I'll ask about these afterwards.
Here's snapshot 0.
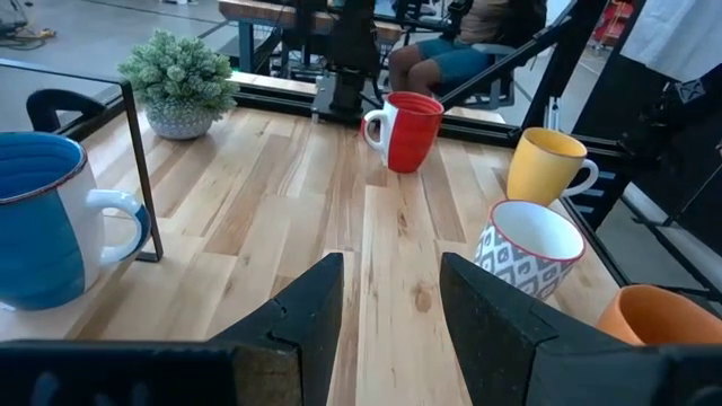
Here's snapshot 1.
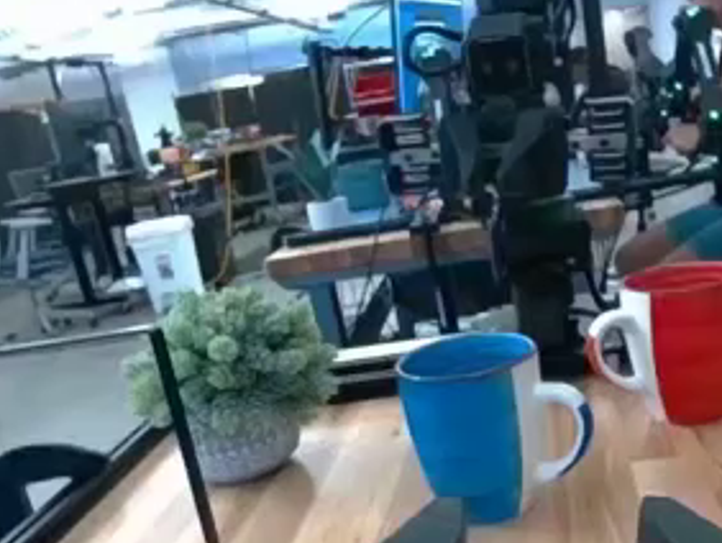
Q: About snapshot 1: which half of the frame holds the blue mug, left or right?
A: Right
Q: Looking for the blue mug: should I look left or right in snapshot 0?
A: Left
